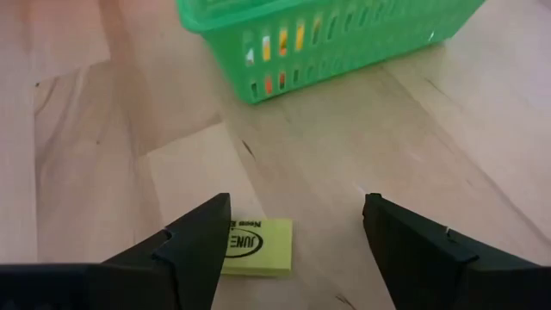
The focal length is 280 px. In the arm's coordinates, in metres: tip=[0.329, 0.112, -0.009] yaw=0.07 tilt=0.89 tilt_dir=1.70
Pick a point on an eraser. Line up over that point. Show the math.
Eraser: at (256, 246)
Spot straight below the gripper: (302, 211)
Gap right in the picture ≈ -0.018 m
Gap up in the picture ≈ -0.015 m
Picture right, in the arm's axes = (cos(yaw), sin(yaw)) = (cos(0.07), sin(0.07)) = (0.998, 0.070)
Picture up, in the arm's axes = (-sin(yaw), cos(yaw)) = (-0.070, 0.998)
Move = gap right × picture right + gap up × picture up = -0.018 × (0.998, 0.070) + (-0.015) × (-0.070, 0.998) = (-0.017, -0.016) m
Target = tip + move = (0.329, 0.112) + (-0.017, -0.016) = (0.312, 0.096) m
Distance to move = √((-0.017)² + (-0.016)²) = 0.023 m
Lined up to begin with (within 0.02 m)? 0.023 ≥ 0.02, so no
